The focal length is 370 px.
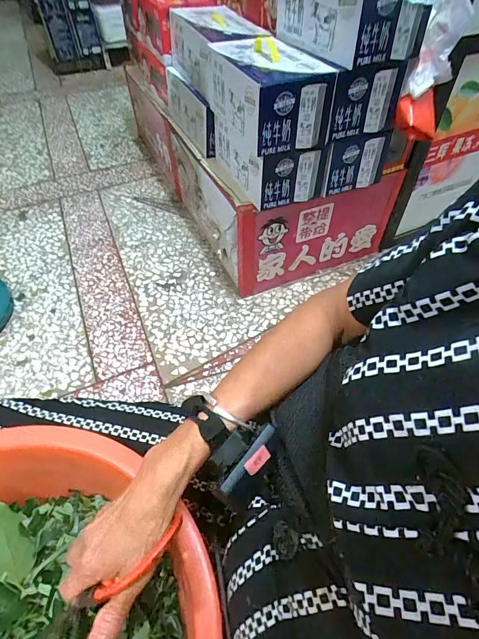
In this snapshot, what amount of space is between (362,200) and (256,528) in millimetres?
965

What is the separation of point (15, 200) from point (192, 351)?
1080 mm

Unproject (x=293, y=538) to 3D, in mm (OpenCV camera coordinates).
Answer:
(39, 156, 266)

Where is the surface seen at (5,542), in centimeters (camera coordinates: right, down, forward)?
(-25.4, 24.3, 40.5)

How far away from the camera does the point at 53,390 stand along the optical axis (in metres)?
0.950

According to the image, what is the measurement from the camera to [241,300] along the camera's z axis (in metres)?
1.139

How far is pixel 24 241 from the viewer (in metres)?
1.344

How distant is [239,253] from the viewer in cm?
102.9

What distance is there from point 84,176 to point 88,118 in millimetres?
643

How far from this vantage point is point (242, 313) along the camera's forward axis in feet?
3.647

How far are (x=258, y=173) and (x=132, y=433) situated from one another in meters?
0.650

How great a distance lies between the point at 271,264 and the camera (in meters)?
1.089

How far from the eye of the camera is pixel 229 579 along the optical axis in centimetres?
31.0

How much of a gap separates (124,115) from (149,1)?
935 millimetres

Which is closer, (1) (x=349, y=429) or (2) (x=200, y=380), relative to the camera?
(1) (x=349, y=429)

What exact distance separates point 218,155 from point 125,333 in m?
0.574

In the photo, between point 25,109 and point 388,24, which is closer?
point 388,24

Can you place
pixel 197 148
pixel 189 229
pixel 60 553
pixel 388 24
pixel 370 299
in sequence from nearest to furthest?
pixel 370 299, pixel 60 553, pixel 388 24, pixel 197 148, pixel 189 229

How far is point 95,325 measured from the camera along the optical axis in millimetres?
1078

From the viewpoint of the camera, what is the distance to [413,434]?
17.3 centimetres

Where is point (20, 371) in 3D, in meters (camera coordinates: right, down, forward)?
(-0.580, 0.136, 0.985)

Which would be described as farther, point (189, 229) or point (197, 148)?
point (189, 229)

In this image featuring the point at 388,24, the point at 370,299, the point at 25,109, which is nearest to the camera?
the point at 370,299
